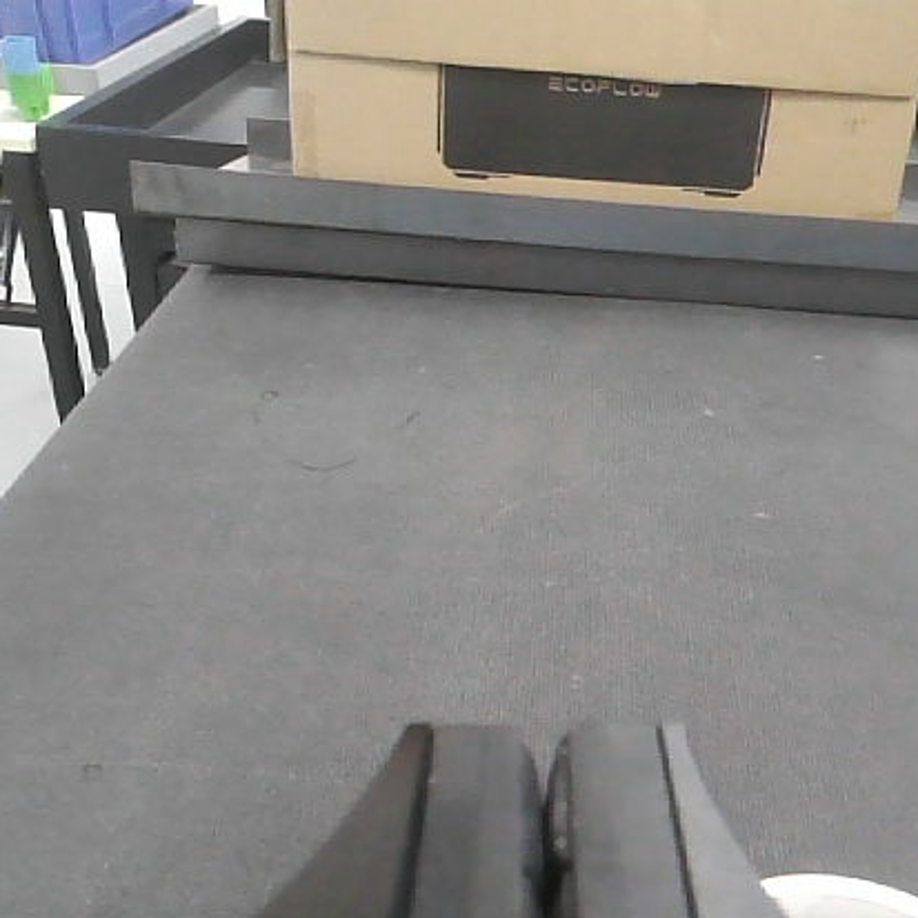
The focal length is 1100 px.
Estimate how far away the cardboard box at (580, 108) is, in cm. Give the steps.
Physical size ≈ 46.6 cm
Edge pixels: (292, 108), (914, 108)
Size in the image = 914 - 292 = 622 px
Depth = focal length · physical size / size in the image = 1100 · 46.6 / 622 = 82.4 cm
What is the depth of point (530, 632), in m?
0.541
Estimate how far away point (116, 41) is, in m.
1.544
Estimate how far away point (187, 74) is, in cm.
162.1
